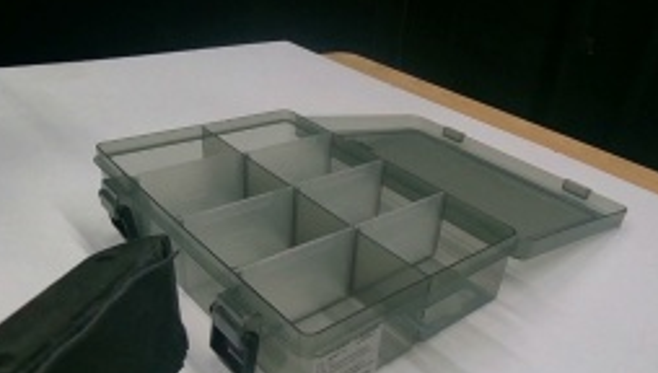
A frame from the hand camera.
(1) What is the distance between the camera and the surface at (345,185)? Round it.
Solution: Roughly 32 centimetres from the viewpoint.
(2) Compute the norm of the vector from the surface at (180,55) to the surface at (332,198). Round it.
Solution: Roughly 40 centimetres.
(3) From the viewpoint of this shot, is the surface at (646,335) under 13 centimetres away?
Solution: No
